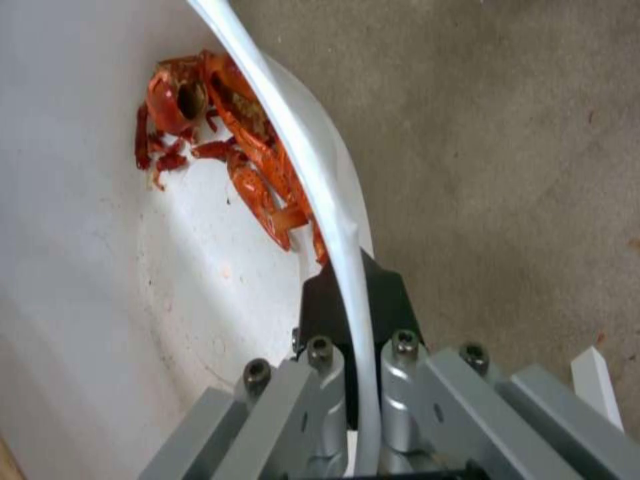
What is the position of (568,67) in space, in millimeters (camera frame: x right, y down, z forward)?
(433, -229, 567)

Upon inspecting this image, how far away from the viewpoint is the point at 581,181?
589mm

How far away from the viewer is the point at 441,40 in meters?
0.648

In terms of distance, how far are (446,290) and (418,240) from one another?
107mm

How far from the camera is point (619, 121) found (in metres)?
0.551

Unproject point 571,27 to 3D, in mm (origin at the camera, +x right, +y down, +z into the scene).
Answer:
(429, -277, 556)

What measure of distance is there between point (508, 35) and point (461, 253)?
32.9 centimetres

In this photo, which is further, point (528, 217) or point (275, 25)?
point (275, 25)

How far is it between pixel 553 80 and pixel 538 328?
0.368 m

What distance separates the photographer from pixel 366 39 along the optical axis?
2.346ft

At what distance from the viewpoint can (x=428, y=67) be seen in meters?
0.669

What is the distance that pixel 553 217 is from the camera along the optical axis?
61.9cm

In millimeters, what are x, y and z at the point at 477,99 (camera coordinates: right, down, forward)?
(306, -210, 639)

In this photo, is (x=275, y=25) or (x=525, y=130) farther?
(x=275, y=25)

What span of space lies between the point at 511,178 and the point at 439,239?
17.0 centimetres

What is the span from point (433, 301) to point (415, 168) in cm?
23.9

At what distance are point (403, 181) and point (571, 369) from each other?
17.40 inches

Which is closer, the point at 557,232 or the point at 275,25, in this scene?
the point at 557,232

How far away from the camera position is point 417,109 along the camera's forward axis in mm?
694

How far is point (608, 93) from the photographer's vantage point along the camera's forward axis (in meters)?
0.550

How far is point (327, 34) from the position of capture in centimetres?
75.2
